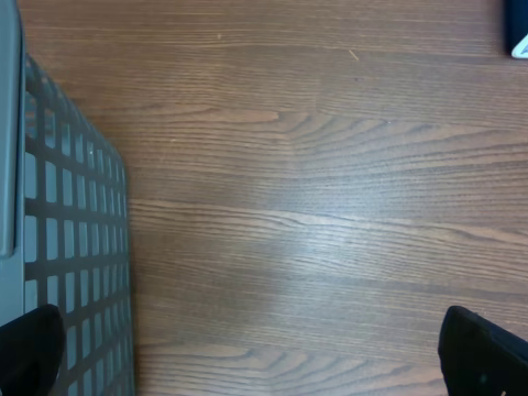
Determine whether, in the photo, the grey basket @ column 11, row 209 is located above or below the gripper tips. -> above
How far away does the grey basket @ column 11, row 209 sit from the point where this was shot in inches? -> 6.5 inches
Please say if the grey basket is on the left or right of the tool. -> left
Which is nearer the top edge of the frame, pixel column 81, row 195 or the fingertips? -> pixel column 81, row 195
